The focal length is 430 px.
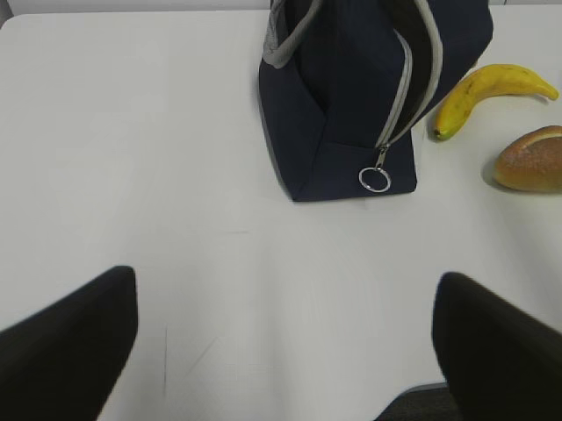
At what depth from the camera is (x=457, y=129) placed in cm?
50.6

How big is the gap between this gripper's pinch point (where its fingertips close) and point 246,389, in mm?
246

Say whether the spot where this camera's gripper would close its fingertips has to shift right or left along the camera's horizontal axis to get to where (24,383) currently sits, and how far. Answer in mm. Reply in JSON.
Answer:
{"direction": "left", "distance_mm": 41}

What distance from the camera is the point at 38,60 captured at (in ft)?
1.992

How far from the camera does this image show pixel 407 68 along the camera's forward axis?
32.5cm

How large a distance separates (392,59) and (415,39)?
23mm

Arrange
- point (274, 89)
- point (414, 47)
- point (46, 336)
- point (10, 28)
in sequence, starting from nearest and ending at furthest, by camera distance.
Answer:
point (46, 336)
point (414, 47)
point (274, 89)
point (10, 28)

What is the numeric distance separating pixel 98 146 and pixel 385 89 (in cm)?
33.7

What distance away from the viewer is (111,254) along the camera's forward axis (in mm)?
410

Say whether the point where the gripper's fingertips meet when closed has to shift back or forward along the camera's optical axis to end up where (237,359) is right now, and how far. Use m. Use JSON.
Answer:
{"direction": "forward", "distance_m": 0.229}

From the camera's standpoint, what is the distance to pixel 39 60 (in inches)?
23.96

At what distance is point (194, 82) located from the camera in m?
0.582

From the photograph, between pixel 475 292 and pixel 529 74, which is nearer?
pixel 475 292

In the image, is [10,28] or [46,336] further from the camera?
[10,28]

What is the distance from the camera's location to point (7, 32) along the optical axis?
654mm

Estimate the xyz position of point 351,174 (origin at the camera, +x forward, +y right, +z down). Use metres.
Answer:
(0.409, 0.067, -0.021)

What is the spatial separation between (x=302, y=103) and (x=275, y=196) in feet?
0.354

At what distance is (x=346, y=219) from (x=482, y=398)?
0.349 m

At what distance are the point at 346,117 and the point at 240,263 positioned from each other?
0.165 m

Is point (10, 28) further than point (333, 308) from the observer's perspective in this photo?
Yes

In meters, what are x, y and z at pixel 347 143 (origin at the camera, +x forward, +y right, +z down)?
(0.380, 0.058, -0.046)

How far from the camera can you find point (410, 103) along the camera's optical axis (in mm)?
342

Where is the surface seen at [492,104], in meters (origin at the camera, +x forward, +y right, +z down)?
(0.560, 0.271, -0.117)

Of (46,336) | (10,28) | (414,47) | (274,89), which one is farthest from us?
(10,28)

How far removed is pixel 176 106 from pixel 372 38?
306mm

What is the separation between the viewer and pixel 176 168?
1.578 feet

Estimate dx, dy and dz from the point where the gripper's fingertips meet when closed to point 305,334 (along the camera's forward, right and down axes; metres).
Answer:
(0.242, 0.018, 0.084)
